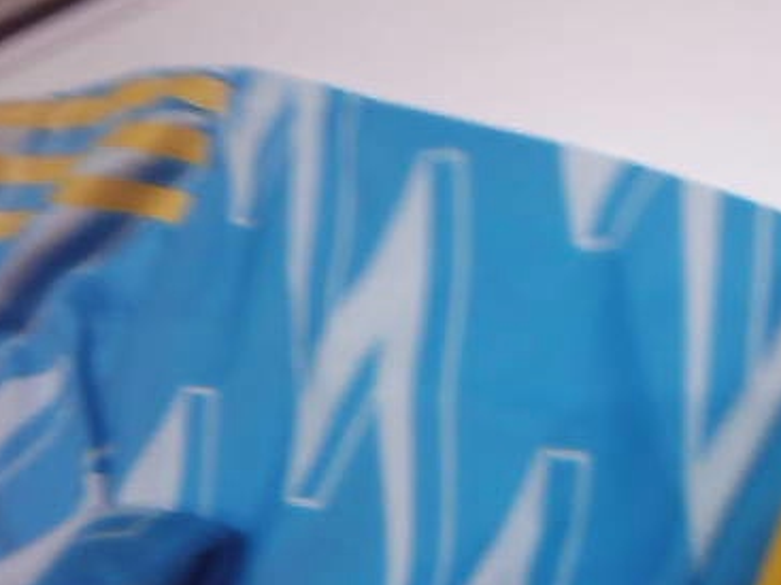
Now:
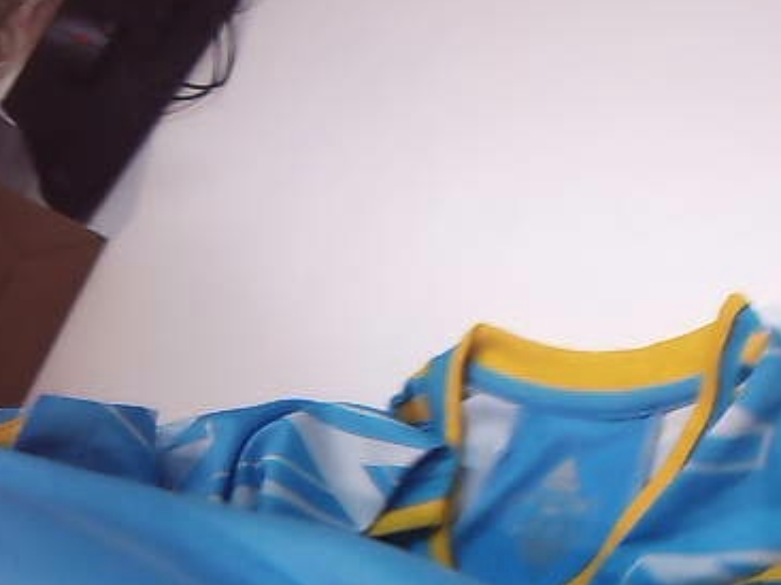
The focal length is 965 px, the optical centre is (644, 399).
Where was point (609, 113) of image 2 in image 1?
out of view
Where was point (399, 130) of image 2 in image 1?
out of view
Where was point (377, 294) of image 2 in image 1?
out of view
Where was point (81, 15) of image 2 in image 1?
out of view
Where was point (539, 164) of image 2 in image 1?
out of view
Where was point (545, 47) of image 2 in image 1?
out of view
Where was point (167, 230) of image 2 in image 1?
out of view
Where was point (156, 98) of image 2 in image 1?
out of view
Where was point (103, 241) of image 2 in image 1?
out of view
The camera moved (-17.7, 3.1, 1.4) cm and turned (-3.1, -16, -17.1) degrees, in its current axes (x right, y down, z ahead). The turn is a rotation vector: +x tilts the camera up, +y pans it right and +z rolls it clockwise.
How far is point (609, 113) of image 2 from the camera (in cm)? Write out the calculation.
In image 1: out of view, so can't triangulate
Estimated depth ≈ 42.4 cm
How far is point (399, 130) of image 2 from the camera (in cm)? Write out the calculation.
In image 1: out of view, so can't triangulate
Estimated depth ≈ 52.8 cm
